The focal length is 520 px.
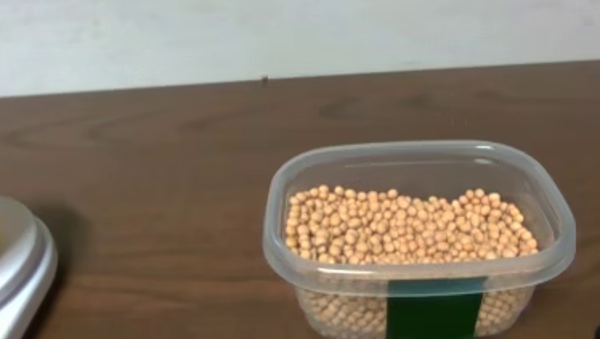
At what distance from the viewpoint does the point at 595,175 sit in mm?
411

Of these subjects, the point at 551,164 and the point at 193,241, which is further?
the point at 551,164

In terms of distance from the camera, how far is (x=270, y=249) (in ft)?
0.852

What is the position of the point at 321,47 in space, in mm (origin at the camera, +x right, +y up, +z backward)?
(25, 136, -597)

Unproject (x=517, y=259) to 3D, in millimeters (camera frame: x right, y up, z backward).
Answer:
(102, -42, -238)

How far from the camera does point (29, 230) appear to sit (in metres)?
0.347

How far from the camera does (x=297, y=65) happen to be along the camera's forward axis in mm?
607

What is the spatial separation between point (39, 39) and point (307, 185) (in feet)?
1.424

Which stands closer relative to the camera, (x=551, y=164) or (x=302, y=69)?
(x=551, y=164)

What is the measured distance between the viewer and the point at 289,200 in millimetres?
305

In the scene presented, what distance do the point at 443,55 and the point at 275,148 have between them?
0.800 feet

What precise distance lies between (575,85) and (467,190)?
306 millimetres

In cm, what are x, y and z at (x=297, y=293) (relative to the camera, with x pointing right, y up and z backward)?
(-0.1, -6.6, -27.2)

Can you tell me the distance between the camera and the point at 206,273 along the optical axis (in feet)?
1.156

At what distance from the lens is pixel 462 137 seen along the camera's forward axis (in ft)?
1.558

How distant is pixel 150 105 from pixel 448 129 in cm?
32.1

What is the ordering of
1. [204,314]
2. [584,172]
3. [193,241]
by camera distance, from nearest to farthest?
[204,314] < [193,241] < [584,172]

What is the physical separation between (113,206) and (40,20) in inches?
11.10

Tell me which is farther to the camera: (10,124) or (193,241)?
(10,124)

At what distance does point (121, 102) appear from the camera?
0.599 meters

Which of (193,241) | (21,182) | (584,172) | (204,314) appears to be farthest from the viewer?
(21,182)

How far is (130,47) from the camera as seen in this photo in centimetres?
60.1

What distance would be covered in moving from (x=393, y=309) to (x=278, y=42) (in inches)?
15.90
